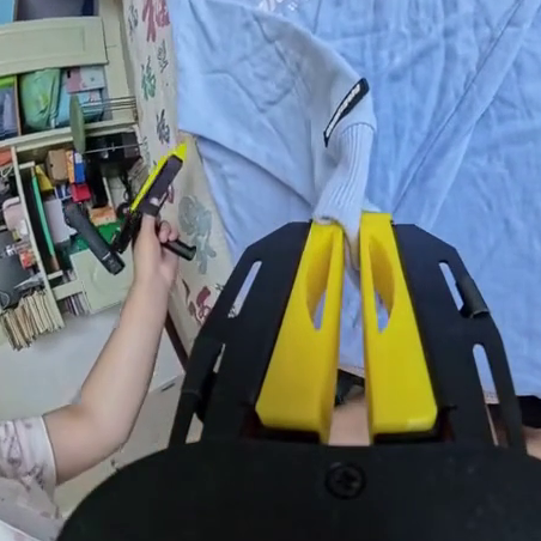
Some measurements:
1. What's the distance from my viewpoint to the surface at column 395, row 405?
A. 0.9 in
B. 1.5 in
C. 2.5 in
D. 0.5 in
C
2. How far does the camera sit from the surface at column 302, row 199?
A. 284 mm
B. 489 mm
B
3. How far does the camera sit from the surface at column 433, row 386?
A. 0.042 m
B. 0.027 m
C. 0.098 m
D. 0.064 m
D
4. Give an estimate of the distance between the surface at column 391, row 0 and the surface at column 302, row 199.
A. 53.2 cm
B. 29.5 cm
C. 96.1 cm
B
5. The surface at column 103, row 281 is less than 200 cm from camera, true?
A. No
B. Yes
A
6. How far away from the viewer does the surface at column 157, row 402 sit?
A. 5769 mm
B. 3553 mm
B
